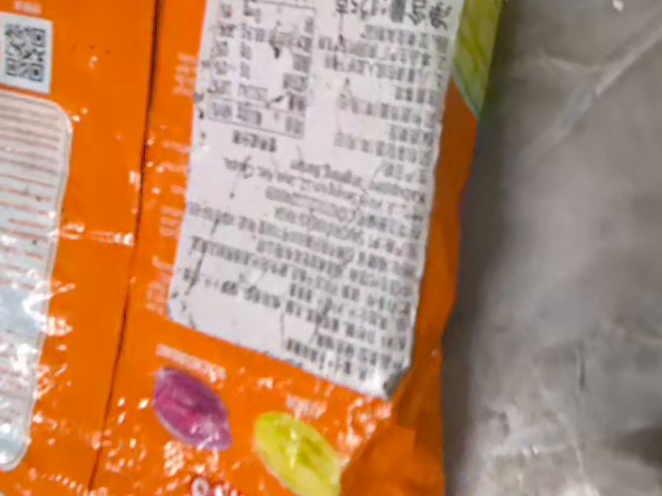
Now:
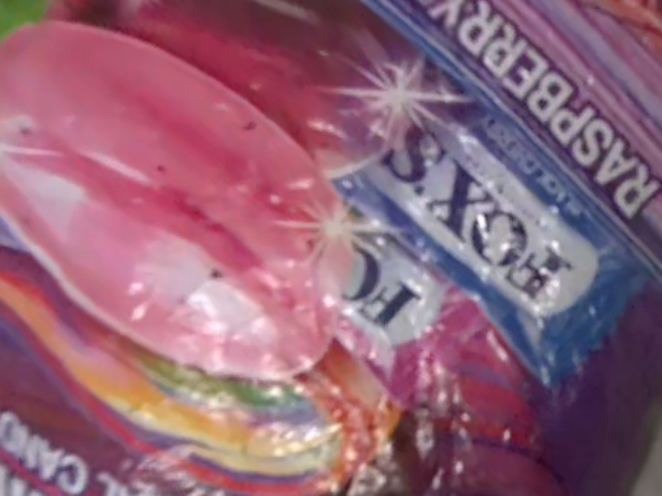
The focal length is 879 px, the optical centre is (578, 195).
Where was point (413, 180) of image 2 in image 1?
out of view
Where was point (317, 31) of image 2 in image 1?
out of view
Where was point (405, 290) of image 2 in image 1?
out of view
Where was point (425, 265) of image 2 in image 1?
out of view
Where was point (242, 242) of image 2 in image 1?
out of view
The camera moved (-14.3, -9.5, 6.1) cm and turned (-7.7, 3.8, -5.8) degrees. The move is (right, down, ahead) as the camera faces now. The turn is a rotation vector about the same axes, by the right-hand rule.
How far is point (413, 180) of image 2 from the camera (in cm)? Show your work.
Same point in image 1: out of view, so can't triangulate
Estimated depth ≈ 10.0 cm
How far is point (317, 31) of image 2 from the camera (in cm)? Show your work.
Same point in image 1: out of view, so can't triangulate
Estimated depth ≈ 10.0 cm
